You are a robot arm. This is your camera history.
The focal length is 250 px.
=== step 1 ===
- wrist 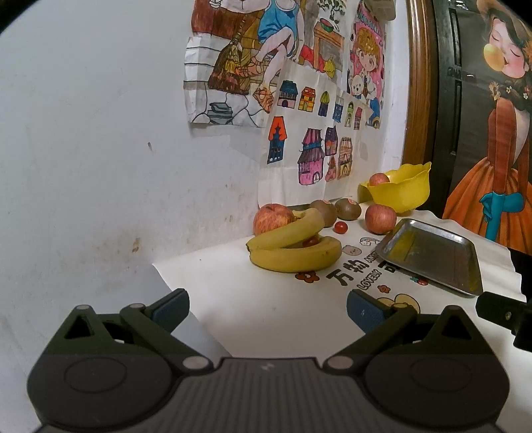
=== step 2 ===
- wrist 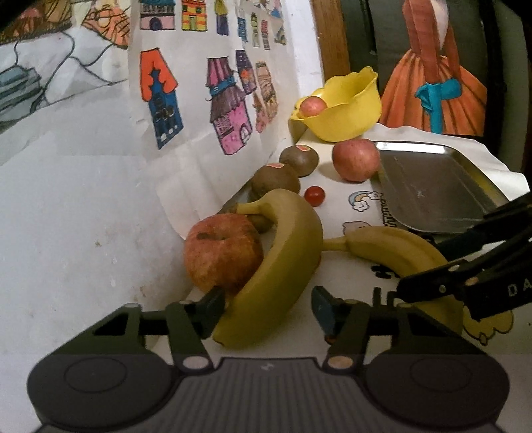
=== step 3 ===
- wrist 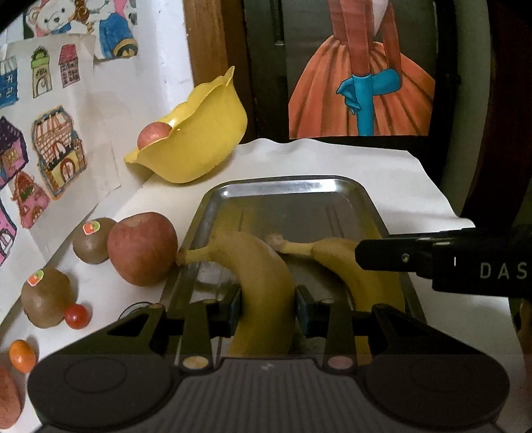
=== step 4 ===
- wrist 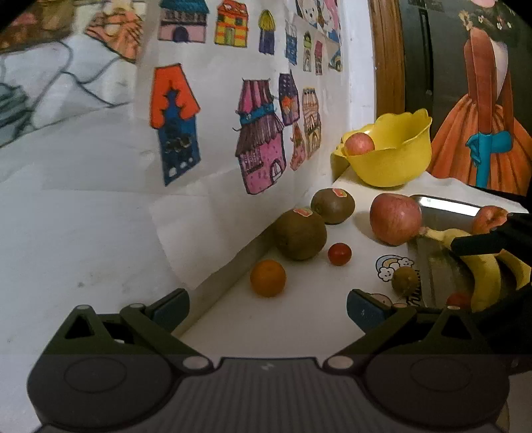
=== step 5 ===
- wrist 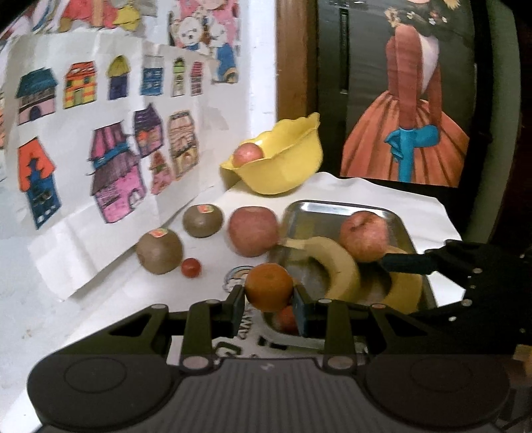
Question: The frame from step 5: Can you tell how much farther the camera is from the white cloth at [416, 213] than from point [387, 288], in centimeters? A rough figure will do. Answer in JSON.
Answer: {"value_cm": 18}

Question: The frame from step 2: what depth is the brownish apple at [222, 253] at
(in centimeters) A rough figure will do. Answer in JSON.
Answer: {"value_cm": 16}

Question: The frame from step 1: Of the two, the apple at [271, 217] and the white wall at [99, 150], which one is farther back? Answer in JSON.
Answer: {"value": "apple"}

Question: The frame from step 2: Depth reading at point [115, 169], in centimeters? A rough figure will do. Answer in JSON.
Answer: {"value_cm": 13}

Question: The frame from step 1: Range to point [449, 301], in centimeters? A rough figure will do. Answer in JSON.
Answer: {"value_cm": 26}

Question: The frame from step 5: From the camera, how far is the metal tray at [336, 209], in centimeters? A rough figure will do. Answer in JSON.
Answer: {"value_cm": 43}

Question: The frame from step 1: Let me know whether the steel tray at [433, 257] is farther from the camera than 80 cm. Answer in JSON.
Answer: {"value": false}

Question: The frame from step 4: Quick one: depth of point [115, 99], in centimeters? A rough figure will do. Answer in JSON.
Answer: {"value_cm": 10}

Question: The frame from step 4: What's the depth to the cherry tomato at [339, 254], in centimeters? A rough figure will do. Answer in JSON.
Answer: {"value_cm": 25}

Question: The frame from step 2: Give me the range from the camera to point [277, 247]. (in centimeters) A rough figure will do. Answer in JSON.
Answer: {"value_cm": 16}

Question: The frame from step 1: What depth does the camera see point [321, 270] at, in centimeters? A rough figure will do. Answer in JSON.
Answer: {"value_cm": 33}

